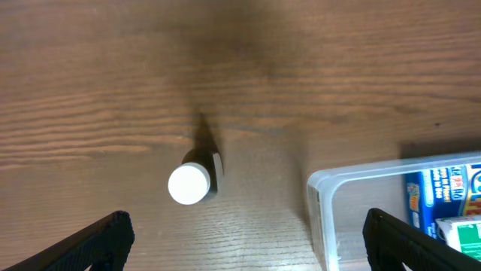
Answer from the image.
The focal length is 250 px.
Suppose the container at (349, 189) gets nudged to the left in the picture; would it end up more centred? Yes
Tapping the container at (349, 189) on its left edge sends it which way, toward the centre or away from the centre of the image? Away from the centre
